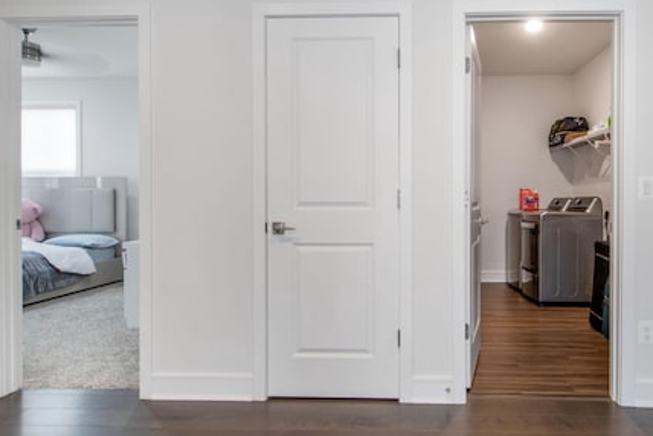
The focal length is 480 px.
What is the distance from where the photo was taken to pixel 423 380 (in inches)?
93.8

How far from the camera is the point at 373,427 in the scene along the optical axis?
2130mm

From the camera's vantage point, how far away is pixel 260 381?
8.20 feet

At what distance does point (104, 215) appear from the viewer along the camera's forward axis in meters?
6.18

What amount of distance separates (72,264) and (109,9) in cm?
345

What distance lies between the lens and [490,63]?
5300mm

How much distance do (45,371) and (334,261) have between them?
6.52ft

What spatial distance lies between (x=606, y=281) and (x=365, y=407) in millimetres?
2289

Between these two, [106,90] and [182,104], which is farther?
[106,90]

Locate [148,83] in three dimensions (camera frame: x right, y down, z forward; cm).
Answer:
(-90, -70, 258)

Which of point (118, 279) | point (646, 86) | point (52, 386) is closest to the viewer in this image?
point (646, 86)

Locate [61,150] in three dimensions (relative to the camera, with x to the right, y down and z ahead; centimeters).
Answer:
(-338, -88, 663)

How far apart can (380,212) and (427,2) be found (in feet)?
3.58

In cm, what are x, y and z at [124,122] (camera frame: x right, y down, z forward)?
(-255, -122, 647)

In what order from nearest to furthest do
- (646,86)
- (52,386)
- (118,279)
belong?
1. (646,86)
2. (52,386)
3. (118,279)

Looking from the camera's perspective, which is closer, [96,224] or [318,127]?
[318,127]

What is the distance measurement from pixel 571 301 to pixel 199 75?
391cm

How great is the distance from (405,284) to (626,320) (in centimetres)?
111

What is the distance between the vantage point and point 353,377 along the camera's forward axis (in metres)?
2.45

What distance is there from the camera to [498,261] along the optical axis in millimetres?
5782

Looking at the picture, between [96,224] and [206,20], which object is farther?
[96,224]

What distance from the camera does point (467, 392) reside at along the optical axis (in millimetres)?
2452

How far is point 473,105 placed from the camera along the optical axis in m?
2.70
